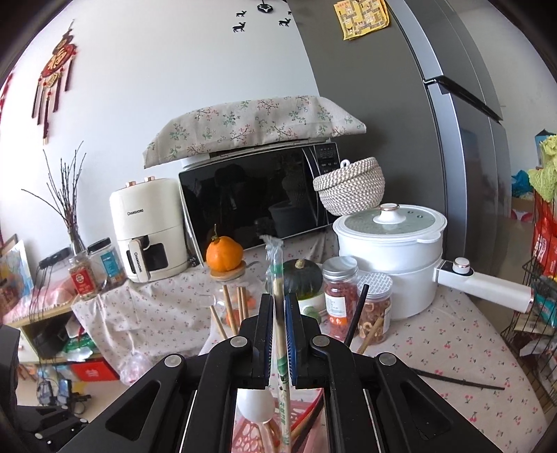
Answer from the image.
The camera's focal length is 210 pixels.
Prompt: What is the distance between the camera and the point at column 119, row 279?
Response: 21.3 in.

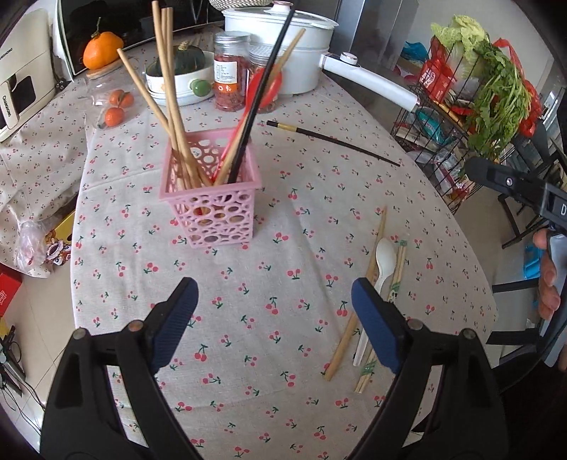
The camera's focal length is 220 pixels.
Prompt: What is the distance between the camera and the point at column 291, row 300?
Response: 8.3 in.

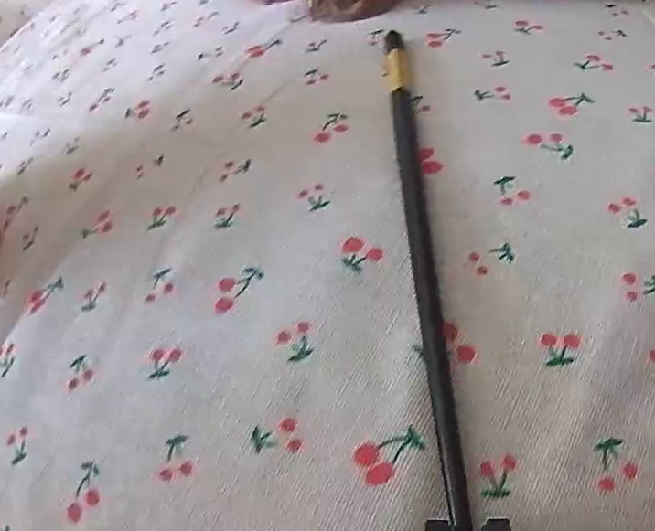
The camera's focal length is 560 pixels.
Prompt: What is the distance between the camera and the point at column 159, row 479?
Response: 5.6 in.

